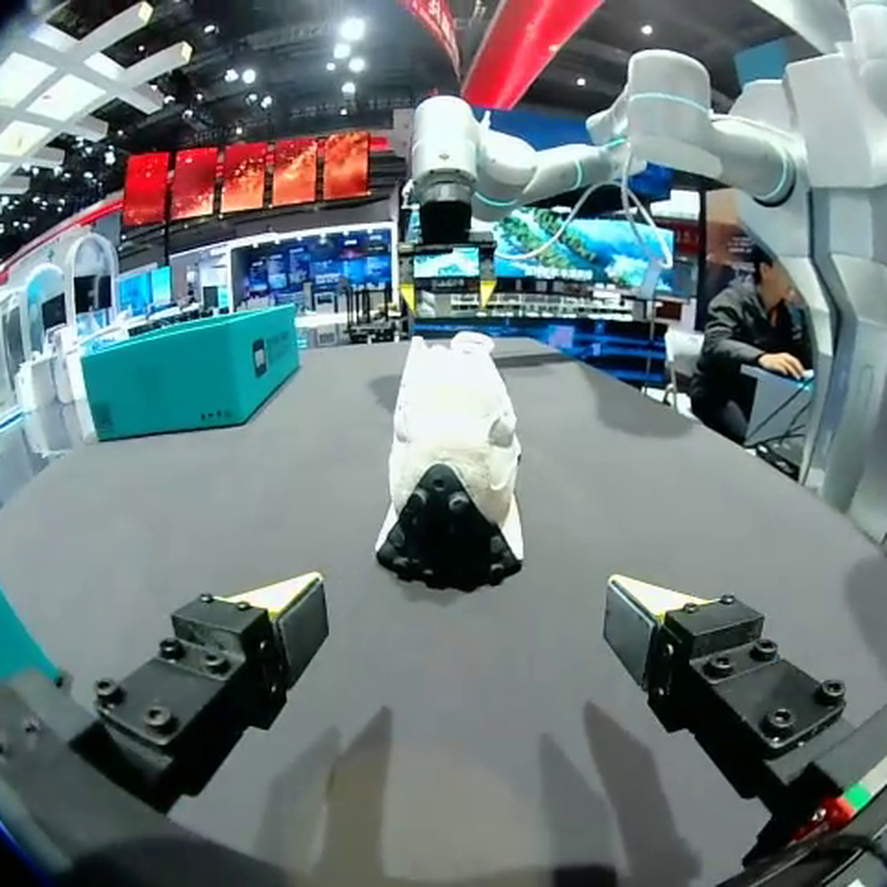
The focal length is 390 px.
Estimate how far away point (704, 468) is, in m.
0.357
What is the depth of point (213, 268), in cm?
424.5
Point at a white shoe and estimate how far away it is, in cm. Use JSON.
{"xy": [453, 522], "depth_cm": 19.3}
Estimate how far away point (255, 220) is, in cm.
427.5
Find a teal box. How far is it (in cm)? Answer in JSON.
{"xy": [198, 374], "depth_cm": 40.9}
